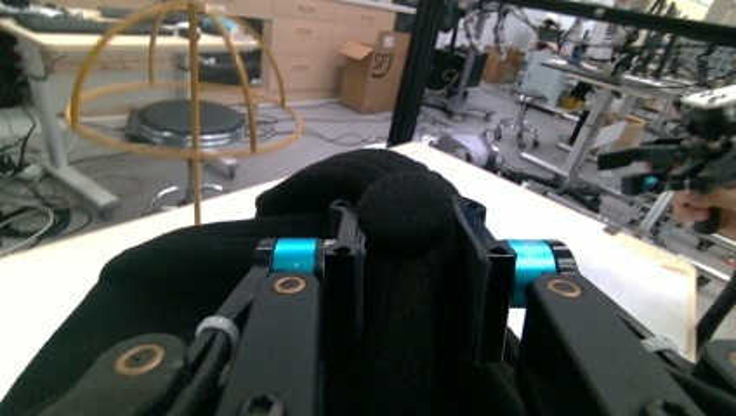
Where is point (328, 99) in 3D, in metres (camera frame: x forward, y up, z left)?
(3.286, 0.945, 0.344)

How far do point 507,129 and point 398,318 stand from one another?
3.718m

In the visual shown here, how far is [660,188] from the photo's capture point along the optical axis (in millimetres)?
398

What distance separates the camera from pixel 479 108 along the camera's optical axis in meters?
3.685

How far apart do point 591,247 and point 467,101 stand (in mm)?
3590

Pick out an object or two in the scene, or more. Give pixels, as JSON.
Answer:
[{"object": "hoop cage", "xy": [181, 89]}]

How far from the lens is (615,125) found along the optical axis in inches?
111.33

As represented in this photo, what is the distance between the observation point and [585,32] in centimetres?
485.4

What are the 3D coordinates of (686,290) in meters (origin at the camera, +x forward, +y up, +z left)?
(0.543, -0.120, -0.462)

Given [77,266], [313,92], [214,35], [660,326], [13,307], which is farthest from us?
[313,92]

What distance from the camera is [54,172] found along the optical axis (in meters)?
1.535

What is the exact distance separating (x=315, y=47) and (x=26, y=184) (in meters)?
2.093

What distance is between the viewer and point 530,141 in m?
3.301

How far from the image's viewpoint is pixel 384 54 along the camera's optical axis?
2.978 meters

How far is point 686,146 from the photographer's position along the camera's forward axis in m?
0.417

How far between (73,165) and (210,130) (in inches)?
40.34

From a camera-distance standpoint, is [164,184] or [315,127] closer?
[164,184]

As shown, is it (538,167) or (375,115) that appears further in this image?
(375,115)
